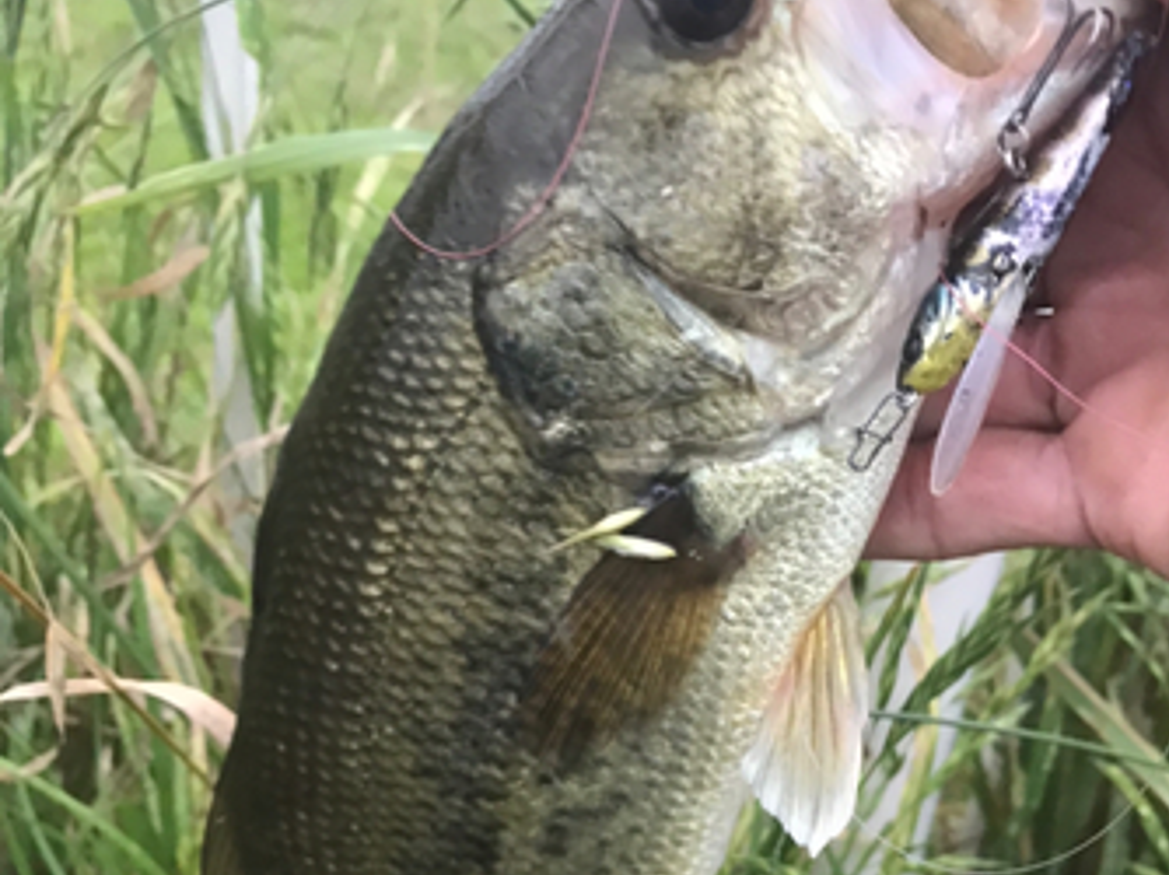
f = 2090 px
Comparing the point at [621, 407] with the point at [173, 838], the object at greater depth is the point at [173, 838].
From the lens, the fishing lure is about 36 cm away.
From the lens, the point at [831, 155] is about 36 cm away.
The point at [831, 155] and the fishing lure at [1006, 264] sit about 4 cm from each other.
